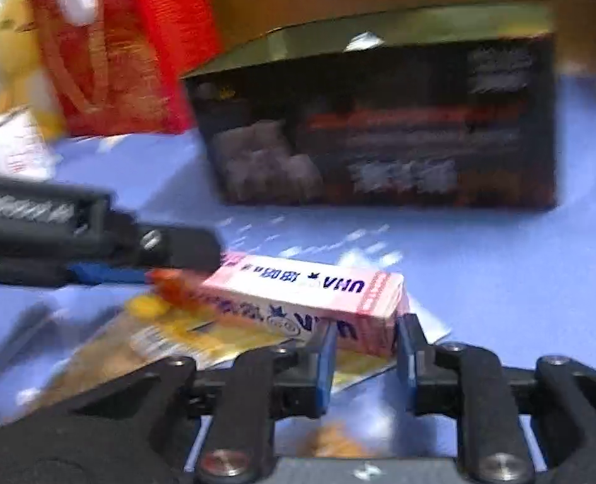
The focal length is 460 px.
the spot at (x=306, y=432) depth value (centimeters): 15
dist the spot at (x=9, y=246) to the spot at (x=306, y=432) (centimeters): 11
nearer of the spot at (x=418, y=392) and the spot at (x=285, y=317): spot at (x=418, y=392)
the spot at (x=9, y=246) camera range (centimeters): 11
